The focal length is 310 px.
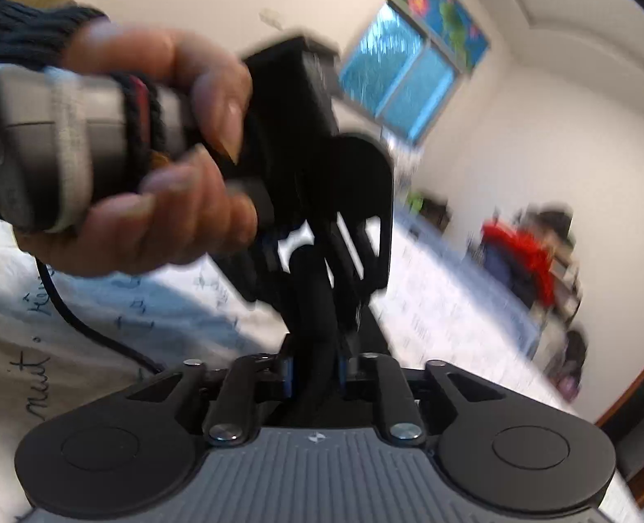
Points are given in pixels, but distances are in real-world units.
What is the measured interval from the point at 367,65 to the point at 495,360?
228.4 cm

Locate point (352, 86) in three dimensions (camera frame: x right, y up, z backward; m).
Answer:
(0.230, 1.326, -2.072)

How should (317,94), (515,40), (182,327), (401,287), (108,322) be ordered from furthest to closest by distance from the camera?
(515,40) > (401,287) > (182,327) > (108,322) > (317,94)

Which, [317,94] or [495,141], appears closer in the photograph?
[317,94]

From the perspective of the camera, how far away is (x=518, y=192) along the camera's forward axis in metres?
2.247

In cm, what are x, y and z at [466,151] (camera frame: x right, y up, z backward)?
(143.5, 109.9, -269.7)

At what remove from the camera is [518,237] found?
1645 millimetres

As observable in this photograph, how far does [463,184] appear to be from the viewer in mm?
2689

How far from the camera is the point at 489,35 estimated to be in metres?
2.088

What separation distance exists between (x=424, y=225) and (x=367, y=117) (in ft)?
4.521

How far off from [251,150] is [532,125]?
122.13 inches

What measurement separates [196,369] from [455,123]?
311.5 centimetres

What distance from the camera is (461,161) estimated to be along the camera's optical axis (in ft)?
8.938

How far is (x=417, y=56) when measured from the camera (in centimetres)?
208.2

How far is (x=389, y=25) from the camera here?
1.833m

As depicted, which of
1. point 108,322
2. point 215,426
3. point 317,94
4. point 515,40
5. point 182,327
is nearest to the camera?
point 215,426

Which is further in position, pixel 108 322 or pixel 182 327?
pixel 182 327

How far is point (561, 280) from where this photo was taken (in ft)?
5.047

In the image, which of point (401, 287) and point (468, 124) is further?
point (468, 124)

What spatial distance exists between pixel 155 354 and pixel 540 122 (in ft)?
10.446

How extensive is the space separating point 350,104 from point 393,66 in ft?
1.708

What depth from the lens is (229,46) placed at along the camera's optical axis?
1.533m

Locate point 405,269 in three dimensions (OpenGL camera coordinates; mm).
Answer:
(158, -14, -575)
